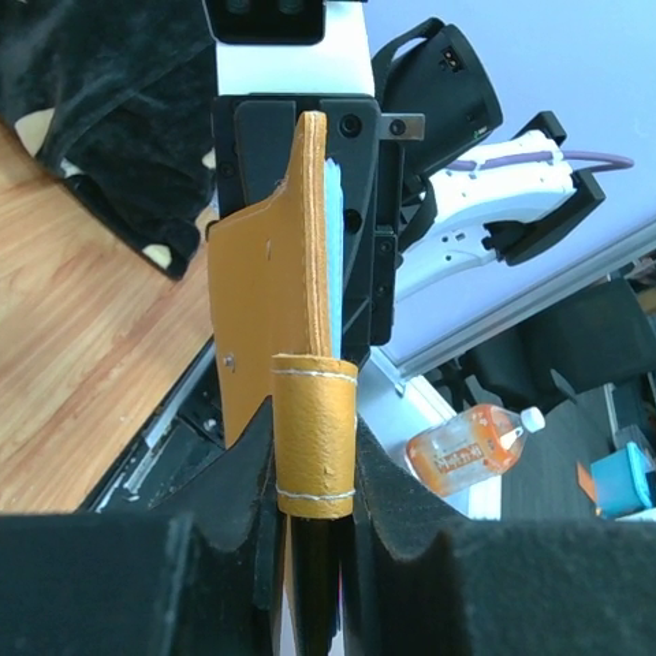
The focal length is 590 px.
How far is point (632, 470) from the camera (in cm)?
380.5
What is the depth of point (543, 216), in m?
0.505
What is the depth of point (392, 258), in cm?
24.1
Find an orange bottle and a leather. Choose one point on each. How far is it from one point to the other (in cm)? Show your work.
Orange bottle: pixel (461, 451), depth ≈ 82.5 cm
Leather: pixel (316, 381), depth ≈ 9.8 cm
Difference in the image plane ≈ 25.2 cm
Depth difference = 82.5 - 9.8 = 72.7 cm
Straight-line distance = sqrt(difference in the image plane^2 + depth difference^2) = sqrt(25.2^2 + 72.7^2) = 76.9 cm
